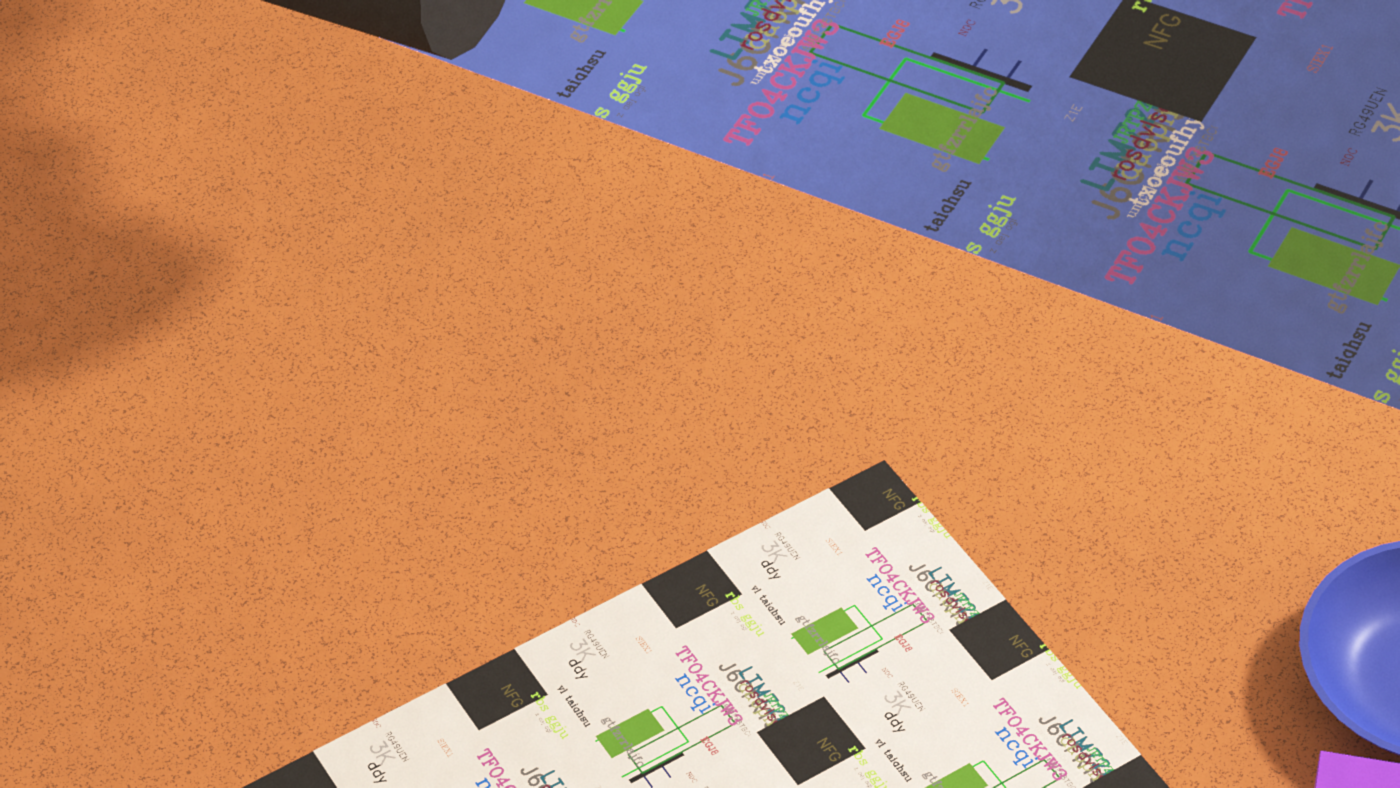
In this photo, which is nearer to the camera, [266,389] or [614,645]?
[614,645]

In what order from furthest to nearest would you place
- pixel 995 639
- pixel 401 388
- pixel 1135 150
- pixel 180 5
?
pixel 1135 150 > pixel 180 5 > pixel 401 388 > pixel 995 639

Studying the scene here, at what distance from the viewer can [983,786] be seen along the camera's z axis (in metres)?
1.17

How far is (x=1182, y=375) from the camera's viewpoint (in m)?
1.29

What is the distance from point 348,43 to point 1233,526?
45.3 cm

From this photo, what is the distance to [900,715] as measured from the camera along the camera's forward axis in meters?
1.19

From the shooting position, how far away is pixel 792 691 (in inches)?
47.09

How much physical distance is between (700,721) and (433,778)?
3.85 inches

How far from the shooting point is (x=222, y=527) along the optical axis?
1.26m

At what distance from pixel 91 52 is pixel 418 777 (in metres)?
0.42

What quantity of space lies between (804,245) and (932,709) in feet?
0.78

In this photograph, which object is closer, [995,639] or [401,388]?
[995,639]

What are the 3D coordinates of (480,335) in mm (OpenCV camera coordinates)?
(-88, -23, 1319)

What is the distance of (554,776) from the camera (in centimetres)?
117.6

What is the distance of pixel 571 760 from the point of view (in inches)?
46.48

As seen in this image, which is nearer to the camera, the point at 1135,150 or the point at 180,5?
the point at 180,5

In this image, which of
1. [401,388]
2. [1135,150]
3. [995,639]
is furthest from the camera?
[1135,150]

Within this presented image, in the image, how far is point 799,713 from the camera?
119.0 cm

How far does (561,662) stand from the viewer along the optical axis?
1.21 m

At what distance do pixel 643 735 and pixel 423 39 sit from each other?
0.888 ft

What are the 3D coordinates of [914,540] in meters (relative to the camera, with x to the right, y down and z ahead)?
(0.081, 0.055, 1.239)

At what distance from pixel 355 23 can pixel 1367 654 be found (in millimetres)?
440

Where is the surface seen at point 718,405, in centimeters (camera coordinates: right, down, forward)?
(0.7, 0.4, 128.9)
